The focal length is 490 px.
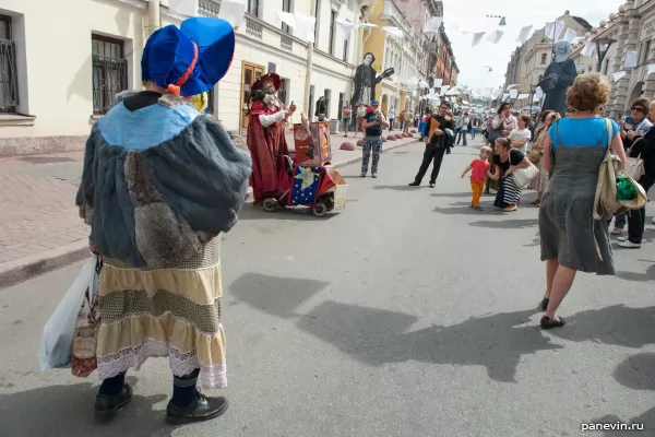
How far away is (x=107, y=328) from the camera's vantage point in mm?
2156

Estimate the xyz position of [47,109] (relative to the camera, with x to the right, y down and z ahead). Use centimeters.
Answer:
(-564, -219, 979)

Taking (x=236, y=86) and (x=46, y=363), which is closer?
(x=46, y=363)

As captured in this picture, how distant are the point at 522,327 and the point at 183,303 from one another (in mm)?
2599

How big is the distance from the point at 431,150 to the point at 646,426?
7816mm

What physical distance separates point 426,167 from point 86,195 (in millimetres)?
8602

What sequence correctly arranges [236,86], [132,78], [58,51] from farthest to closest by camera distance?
[236,86], [132,78], [58,51]

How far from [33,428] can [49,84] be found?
9.37m

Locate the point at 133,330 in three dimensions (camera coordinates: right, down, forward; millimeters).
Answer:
(-876, 506, 2197)

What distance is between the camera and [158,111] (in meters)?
1.88

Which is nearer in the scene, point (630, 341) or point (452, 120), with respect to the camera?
point (630, 341)

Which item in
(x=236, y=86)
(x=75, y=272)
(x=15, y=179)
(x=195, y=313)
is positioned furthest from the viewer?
(x=236, y=86)

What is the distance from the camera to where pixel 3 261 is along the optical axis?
3.97 m

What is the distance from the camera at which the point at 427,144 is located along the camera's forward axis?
9969 millimetres

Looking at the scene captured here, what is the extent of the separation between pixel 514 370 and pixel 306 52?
21.9 metres

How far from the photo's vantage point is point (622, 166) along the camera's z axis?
3396 millimetres

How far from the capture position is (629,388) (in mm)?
2852

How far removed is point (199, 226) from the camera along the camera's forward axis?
1.93m

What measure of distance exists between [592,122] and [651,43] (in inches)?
1474

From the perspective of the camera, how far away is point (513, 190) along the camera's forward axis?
802cm

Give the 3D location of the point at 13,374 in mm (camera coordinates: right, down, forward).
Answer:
(-1734, 859, 2686)

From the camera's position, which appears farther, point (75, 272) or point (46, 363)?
point (75, 272)

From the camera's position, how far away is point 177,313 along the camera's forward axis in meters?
2.15
